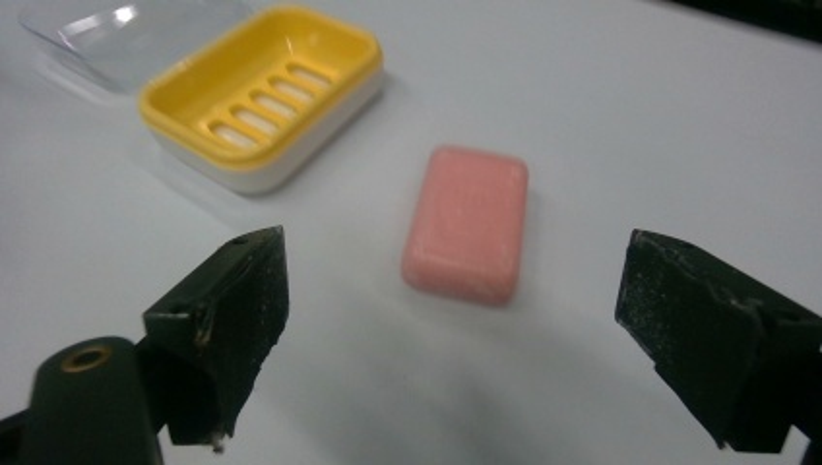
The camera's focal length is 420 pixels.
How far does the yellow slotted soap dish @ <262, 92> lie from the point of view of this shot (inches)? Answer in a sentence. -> The yellow slotted soap dish @ <262, 92> appears at a camera distance of 10.6 in.
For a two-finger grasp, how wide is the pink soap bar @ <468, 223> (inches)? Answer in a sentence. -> The pink soap bar @ <468, 223> is roughly 2.0 in across.
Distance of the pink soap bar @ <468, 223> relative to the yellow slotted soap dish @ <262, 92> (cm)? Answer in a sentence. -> Taking depth into account, the yellow slotted soap dish @ <262, 92> and the pink soap bar @ <468, 223> are 16.7 cm apart.
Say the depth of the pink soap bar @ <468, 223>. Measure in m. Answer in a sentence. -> Measured from the camera, the pink soap bar @ <468, 223> is 0.195 m away.
